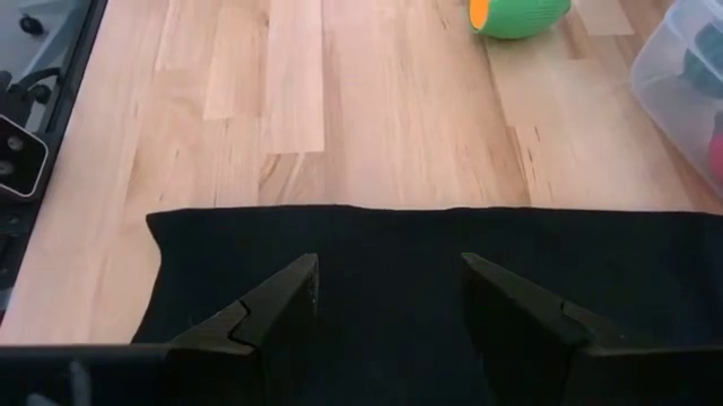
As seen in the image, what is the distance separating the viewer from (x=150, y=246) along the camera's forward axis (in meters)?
0.23

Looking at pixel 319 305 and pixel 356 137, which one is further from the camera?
pixel 356 137

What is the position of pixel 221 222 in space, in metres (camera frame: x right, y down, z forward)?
(-0.083, 0.010, 0.220)

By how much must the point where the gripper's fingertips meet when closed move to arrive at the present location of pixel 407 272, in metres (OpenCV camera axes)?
(0.017, 0.020, 0.105)

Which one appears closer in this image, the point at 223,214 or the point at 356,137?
the point at 223,214

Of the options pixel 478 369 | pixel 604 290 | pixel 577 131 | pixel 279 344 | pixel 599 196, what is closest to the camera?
pixel 279 344

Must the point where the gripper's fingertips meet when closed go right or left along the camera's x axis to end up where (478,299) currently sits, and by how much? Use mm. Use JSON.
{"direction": "right", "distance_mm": 20}

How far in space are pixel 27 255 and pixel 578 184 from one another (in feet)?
1.20

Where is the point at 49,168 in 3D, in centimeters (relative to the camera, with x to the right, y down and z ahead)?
(-21.6, -2.6, 25.3)

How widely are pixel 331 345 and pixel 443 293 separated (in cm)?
7.0

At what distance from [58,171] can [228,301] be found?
16.7 centimetres

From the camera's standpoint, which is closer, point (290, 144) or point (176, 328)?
point (176, 328)

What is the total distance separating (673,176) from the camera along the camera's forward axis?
0.26 meters

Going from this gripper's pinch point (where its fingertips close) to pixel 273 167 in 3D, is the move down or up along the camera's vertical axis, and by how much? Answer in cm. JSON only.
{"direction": "up", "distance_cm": 4.6}

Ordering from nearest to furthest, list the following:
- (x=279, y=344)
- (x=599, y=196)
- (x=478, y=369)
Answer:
1. (x=279, y=344)
2. (x=478, y=369)
3. (x=599, y=196)

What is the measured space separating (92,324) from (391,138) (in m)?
0.22

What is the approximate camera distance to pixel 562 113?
0.921 ft

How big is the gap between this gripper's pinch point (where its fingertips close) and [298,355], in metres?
0.04

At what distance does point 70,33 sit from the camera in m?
0.31

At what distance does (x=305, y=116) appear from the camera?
278 millimetres

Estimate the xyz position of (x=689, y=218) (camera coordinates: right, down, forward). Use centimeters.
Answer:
(21.6, 0.8, 23.9)

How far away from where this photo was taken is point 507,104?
284 mm

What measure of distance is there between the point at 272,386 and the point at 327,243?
0.485 feet

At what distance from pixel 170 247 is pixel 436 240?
0.16m

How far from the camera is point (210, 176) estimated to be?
0.26 m

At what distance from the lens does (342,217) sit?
0.732 ft

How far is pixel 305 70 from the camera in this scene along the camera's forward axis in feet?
0.98
